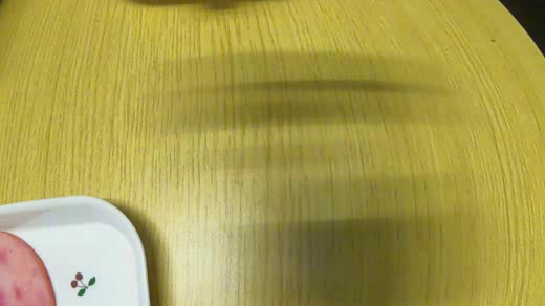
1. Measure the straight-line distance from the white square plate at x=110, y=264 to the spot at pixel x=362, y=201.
115 millimetres
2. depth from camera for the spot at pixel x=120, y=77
174 millimetres
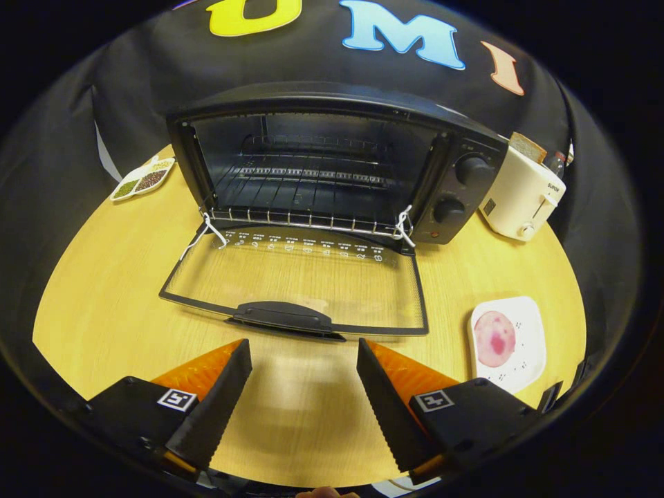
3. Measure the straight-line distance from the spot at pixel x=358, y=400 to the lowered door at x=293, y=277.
172 millimetres
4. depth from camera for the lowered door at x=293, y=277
253 millimetres
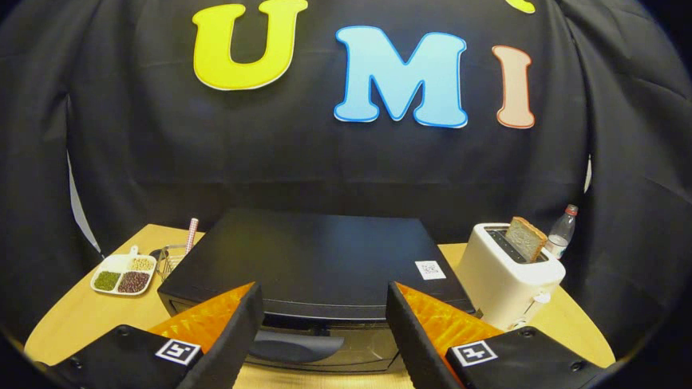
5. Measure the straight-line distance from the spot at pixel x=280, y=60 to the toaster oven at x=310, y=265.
528 millimetres
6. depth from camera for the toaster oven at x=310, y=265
275 millimetres
